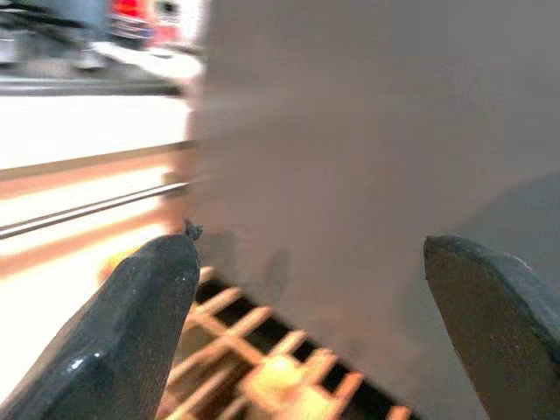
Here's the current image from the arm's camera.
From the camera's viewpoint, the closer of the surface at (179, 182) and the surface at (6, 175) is the surface at (6, 175).
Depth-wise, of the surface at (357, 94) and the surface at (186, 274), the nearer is the surface at (186, 274).
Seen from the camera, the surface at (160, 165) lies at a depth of 38.7 cm.
